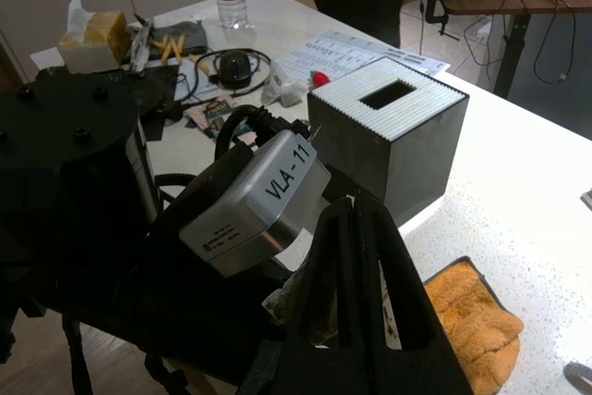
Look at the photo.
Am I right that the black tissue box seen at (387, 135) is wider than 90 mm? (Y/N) Y.
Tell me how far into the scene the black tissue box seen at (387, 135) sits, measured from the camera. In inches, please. About 17.8 in from the camera.
